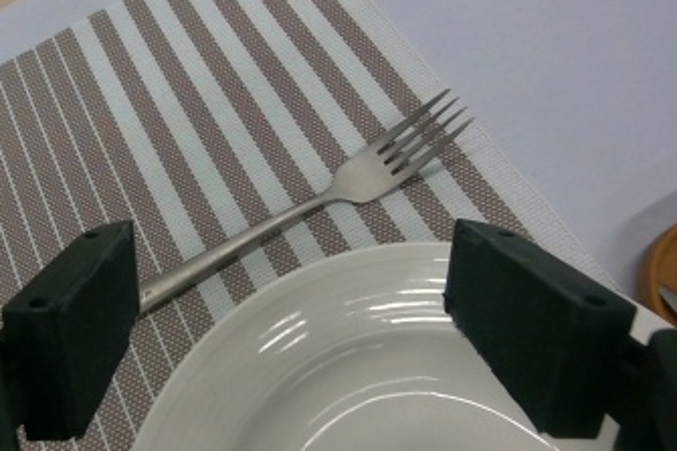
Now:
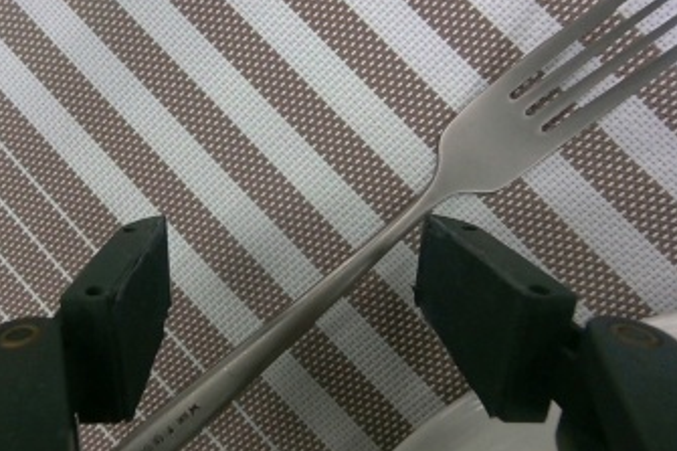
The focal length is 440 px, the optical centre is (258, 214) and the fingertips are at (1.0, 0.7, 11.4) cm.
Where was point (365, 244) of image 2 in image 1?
[280, 217]
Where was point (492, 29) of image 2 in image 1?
[372, 116]
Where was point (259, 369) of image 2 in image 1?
[196, 279]
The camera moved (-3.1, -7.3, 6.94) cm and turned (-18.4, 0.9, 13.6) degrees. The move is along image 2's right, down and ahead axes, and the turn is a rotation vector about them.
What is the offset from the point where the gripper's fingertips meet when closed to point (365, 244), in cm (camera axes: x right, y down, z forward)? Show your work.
Match in image 1: (280, 217)
Lens distortion: small
Corrected for the turn = (280, 217) rotated by (18.4, -0.9, -13.6) degrees = (257, 68)
Parallax in y = 68 - 244 = -176 px
Pixels from centre = 68 - 214 = -146 px
Depth = (focal length × move down - pixels from centre × move ahead) / parallax = (440 × (-7.3) - (-146) × 6.94) / (-176) = (-3212 - (-1013.24)) / (-176) = -2198.76 / (-176) = 12.5 cm
Right of the camera = (x - centre x) × depth / focal length = (365 - 258) × 12.5 / 440 = 3.0 cm
Down from the camera = (y - centre y) × depth / focal length = (244 - 214) × 12.5 / 440 = 0.9 cm
From the fingertips = (right, down, depth) - fingertips = (3.0, 0.9, 12.5) - (1.0, 0.7, 11.4) = (2.0, 0.2, 1.1) cm
Between the fingers? maybe
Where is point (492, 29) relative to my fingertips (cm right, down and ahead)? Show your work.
Match in image 1: (372, 116)
Lens distortion: small
Corrected for the turn = (372, 116) rotated by (18.4, -0.9, -13.6) degrees = (333, -77)
Parallax in x = 333 - 492 = -159 px
Pixels from centre = 333 - 258 = 75 px
Depth = (focal length × move right - pixels from centre × move ahead) / parallax = (440 × (-3.1) - 75 × 6.94) / (-159) = (-1364 - 520.5) / (-159) = -1884.5 / (-159) = 11.9 cm
Right of the camera = (x - centre x) × depth / focal length = (492 - 258) × 11.9 / 440 = 6.3 cm
Down from the camera = (y - centre y) × depth / focal length = (29 - 214) × 11.9 / 440 = -5.0 cm
From the fingertips = (right, down, depth) - fingertips = (6.3, -5.0, 11.9) - (1.0, 0.7, 11.4) = (5.3, -5.7, 0.5) cm
Between the fingers? no
